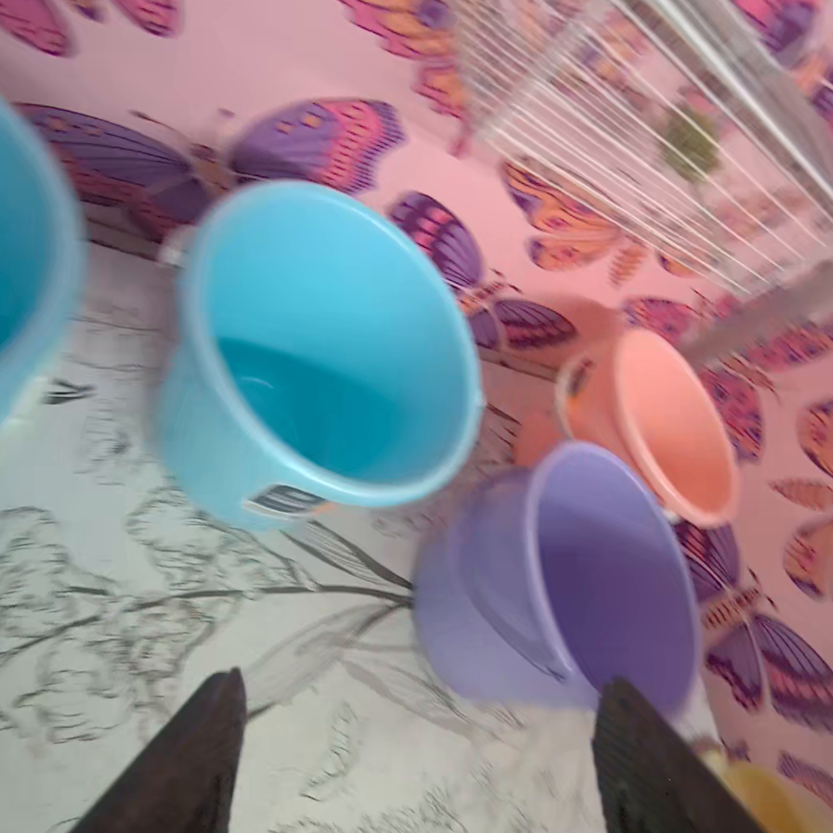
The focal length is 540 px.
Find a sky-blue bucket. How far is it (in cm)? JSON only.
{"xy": [370, 335], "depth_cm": 44.2}
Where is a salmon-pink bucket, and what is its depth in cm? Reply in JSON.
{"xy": [692, 462], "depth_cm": 65.0}
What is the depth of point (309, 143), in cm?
43.6
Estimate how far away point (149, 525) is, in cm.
40.3
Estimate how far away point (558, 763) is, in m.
0.539
